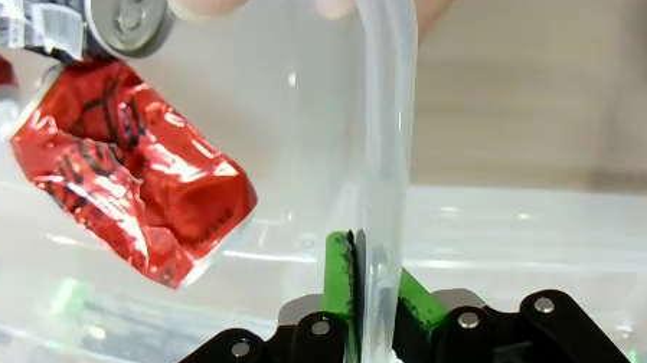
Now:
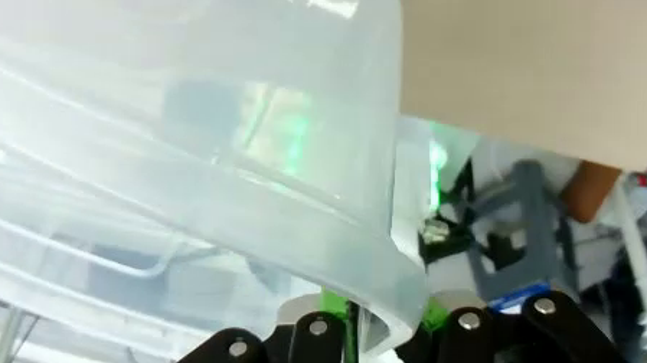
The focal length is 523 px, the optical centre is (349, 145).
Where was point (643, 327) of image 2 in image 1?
out of view
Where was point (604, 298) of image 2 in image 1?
out of view
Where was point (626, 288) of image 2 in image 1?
out of view
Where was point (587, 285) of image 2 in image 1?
out of view
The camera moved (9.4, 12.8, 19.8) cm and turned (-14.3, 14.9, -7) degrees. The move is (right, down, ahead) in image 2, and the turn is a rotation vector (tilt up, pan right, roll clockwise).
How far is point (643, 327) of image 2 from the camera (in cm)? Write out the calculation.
Same point in image 1: out of view, so can't triangulate
Depth by eye ≈ 125.6 cm
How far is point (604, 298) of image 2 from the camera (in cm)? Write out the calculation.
Same point in image 1: out of view, so can't triangulate
Depth by eye ≈ 204.5 cm
